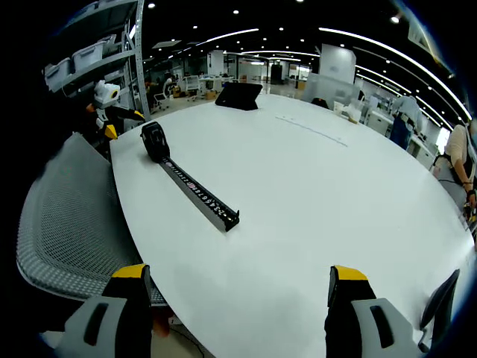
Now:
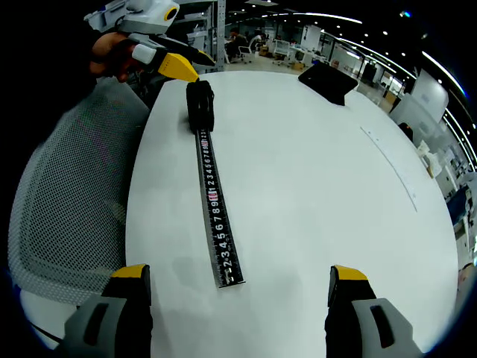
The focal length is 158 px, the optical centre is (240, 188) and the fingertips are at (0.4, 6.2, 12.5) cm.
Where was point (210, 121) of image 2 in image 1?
[167, 151]
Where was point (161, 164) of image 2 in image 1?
[142, 188]
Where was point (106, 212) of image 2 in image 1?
[110, 232]
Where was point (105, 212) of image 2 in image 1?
[109, 231]
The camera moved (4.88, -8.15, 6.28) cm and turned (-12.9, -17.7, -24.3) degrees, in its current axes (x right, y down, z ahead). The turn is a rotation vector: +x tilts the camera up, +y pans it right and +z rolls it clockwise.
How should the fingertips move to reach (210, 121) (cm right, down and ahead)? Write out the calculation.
In image 1: (167, 151)
Lens distortion: too large to triangulate
Estimated depth ≈ 25.1 cm
Right of the camera ≈ -5.1 cm
Down from the camera ≈ -11.5 cm
Offset = (right, down, depth) − fingertips = (-5.1, -11.5, 25.1) − (0.4, 6.2, 12.5) = (-5.5, -17.7, 12.6) cm
Would the fingertips close on that exact spot? no
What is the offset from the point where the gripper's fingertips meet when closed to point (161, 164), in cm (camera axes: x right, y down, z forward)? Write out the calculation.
In image 1: (142, 188)
Lens distortion: too large to triangulate
Estimated depth ≈ 21.7 cm
Right of the camera ≈ -11.9 cm
Down from the camera ≈ -3.7 cm
Offset = (right, down, depth) − fingertips = (-11.9, -3.7, 21.7) − (0.4, 6.2, 12.5) = (-12.3, -9.9, 9.2) cm
Would the fingertips close on that exact spot? no
